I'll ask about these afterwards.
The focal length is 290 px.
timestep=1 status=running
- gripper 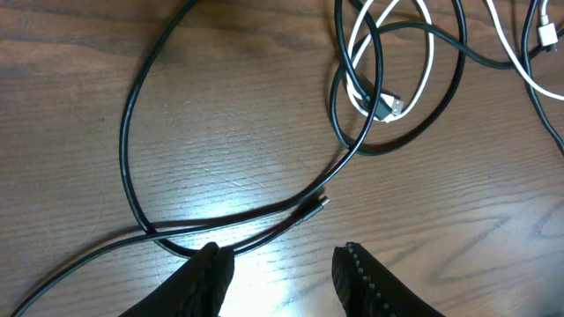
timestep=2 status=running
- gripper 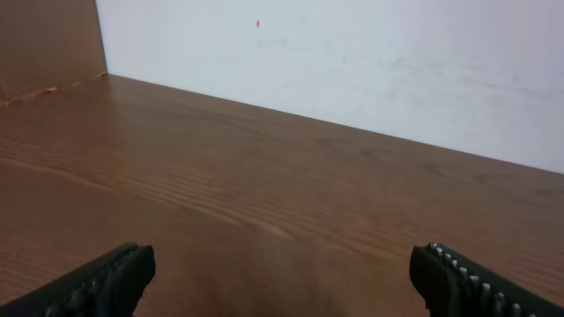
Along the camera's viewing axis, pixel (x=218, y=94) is 64.4 centimetres out.
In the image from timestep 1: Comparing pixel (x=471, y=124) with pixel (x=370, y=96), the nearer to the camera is pixel (x=370, y=96).
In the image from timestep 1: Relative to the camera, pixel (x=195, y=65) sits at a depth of 17.7 centimetres.
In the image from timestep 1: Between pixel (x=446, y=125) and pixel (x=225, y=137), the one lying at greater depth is pixel (x=446, y=125).
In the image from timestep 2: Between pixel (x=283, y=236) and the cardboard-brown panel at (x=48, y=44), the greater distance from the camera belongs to the cardboard-brown panel at (x=48, y=44).
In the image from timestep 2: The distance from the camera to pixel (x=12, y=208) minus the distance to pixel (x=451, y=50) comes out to -21.4 centimetres.
